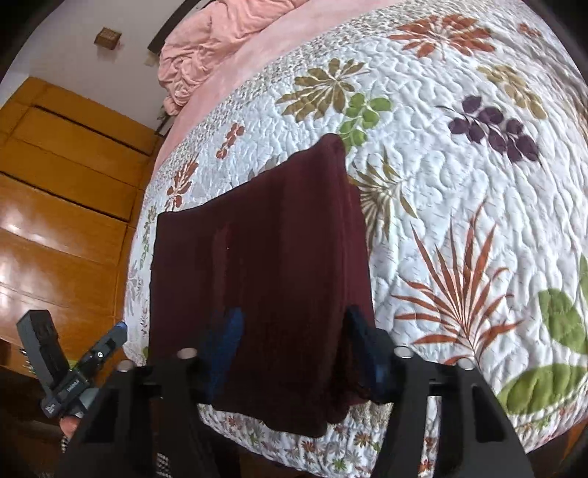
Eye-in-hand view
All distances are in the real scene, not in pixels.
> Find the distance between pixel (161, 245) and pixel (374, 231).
27.0 cm
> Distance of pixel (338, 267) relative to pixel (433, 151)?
12.9 cm
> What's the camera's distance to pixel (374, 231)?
16.3 cm
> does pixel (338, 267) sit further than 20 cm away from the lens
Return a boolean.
false
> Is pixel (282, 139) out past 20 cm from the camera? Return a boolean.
true
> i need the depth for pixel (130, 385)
4.9 cm
